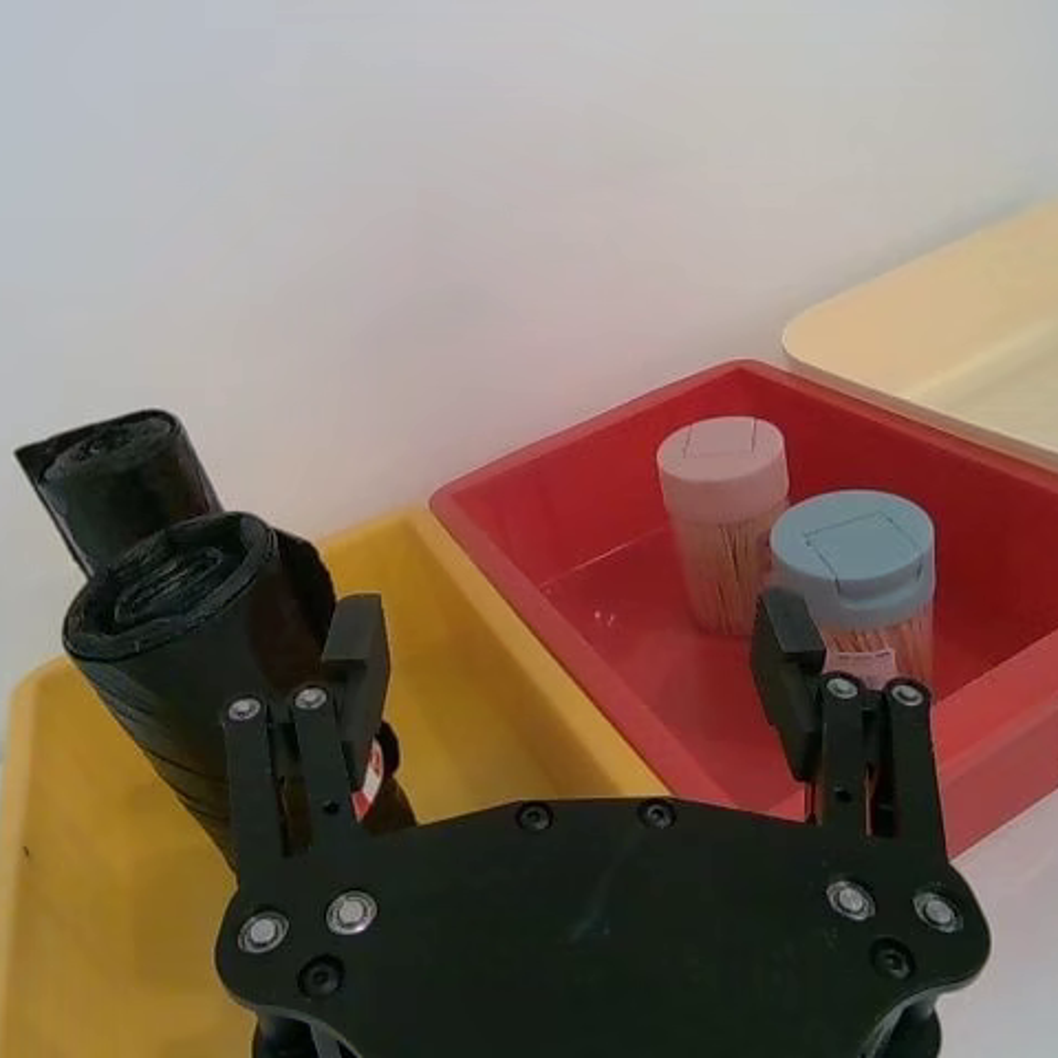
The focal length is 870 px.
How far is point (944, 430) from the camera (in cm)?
33.3
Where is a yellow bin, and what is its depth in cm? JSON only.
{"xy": [16, 884], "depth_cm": 25.1}
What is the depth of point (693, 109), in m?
0.427
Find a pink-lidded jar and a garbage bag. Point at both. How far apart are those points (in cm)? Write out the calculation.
Pink-lidded jar: at (717, 519), depth ≈ 32.3 cm
Garbage bag: at (184, 640), depth ≈ 17.0 cm
Gap in the image plane ≈ 13.4 cm
Depth gap = 32.3 - 17.0 = 15.3 cm
Distance = sqrt(gap in the image plane^2 + depth gap^2) = sqrt(13.4^2 + 15.3^2) = 20.3 cm
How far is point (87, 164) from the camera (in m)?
0.328
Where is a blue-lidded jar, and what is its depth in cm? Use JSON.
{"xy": [849, 576], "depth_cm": 25.0}
